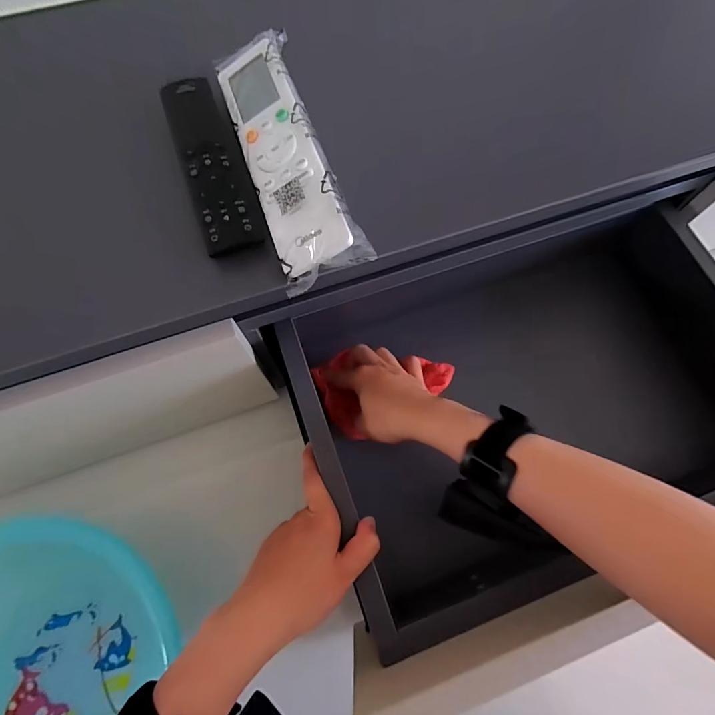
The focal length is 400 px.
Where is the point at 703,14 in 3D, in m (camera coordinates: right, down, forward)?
(0.874, -0.867, 1.002)

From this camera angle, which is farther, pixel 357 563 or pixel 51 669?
pixel 51 669

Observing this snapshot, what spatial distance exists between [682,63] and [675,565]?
1446mm

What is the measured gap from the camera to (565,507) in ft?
0.788

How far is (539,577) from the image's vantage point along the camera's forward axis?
29.7cm

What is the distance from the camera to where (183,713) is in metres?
0.216

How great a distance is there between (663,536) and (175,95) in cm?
42.3

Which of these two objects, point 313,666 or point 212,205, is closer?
point 212,205

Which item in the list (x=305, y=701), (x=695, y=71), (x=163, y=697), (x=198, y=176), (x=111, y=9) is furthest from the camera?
(x=695, y=71)

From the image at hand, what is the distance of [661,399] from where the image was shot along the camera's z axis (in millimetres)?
482

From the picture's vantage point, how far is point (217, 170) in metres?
0.276

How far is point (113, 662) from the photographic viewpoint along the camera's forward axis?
39.2cm

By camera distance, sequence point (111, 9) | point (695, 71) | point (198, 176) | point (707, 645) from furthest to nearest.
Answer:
point (695, 71)
point (111, 9)
point (198, 176)
point (707, 645)

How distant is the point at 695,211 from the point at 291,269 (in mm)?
442

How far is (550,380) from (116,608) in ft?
2.031

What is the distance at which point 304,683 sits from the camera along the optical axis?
450 millimetres

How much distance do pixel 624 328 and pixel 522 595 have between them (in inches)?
14.38

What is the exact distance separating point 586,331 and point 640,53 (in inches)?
44.06

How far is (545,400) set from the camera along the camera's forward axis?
617 mm

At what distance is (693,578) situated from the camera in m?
0.200

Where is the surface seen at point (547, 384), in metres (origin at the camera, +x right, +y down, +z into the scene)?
(0.292, 0.042, 0.611)

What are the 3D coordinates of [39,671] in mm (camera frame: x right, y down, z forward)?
(-309, 306, 386)

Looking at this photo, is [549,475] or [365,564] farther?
[365,564]
